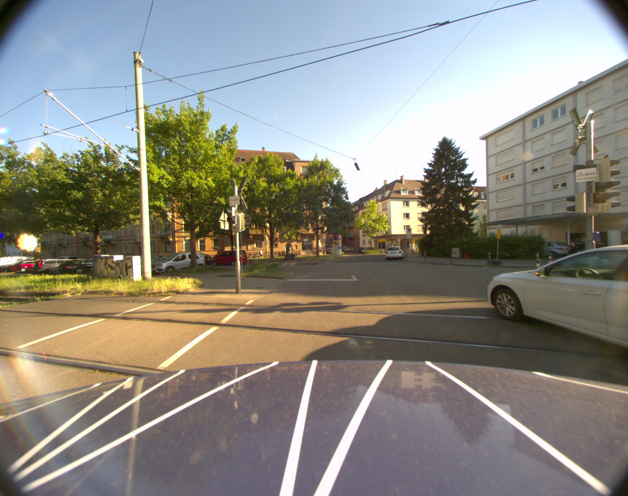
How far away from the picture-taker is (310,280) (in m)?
12.2

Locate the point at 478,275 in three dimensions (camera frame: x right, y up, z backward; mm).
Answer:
(8279, -1279, -11197)

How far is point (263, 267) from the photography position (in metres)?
15.8

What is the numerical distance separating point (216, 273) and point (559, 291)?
17.7 meters

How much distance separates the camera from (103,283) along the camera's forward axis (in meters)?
9.85

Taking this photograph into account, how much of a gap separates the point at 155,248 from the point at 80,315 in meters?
42.3

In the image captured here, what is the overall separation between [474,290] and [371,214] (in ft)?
134

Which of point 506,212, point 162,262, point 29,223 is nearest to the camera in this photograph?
point 162,262

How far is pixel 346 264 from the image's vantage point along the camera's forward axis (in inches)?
876

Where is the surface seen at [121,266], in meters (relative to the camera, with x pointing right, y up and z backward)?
(-9.22, -0.78, -10.50)

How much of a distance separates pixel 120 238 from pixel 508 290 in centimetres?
6018

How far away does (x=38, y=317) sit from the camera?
6.06 meters

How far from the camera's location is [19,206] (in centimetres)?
1852

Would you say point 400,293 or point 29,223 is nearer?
point 400,293

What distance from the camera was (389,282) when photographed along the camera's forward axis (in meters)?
9.82

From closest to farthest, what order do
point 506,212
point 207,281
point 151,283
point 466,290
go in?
1. point 466,290
2. point 151,283
3. point 207,281
4. point 506,212

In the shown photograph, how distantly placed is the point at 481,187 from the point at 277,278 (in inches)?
2715

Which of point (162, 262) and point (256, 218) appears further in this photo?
point (256, 218)

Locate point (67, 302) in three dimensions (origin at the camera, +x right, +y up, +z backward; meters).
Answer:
(-8.88, -1.88, -7.92)

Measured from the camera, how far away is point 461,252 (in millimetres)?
23238

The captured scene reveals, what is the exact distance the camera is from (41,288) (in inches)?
392

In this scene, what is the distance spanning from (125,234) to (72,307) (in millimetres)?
50593

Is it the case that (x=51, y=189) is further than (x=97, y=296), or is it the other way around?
(x=51, y=189)
